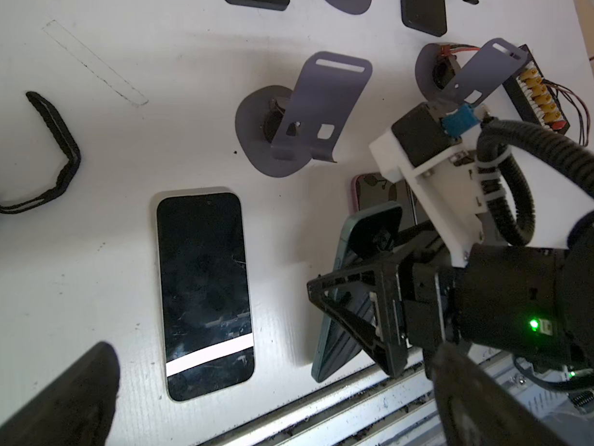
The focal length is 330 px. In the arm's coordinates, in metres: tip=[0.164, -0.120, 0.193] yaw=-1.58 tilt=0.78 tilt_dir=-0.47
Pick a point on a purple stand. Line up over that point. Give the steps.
Purple stand: at (303, 115)
Where the gripper would land: (181, 295)
Offset right in the picture ≈ 0.073 m
Offset up in the picture ≈ 0.126 m
Picture right, in the arm's axes = (cos(yaw), sin(yaw)) = (cos(-1.58), sin(-1.58)) = (-0.009, -1.000)
Picture up, in the arm's axes = (-sin(yaw), cos(yaw)) = (1.000, -0.009)
Move = offset right × picture right + offset up × picture up = 0.073 × (-0.009, -1.000) + 0.126 × (1.000, -0.009) = (0.125, -0.074) m
Target = tip + move = (0.164, -0.120) + (0.125, -0.074) = (0.289, -0.194) m
Distance to move = √(0.125² + (-0.074)²) = 0.145 m
Lined up before moving (within 0.02 m)? 0.145 ≥ 0.02, so no
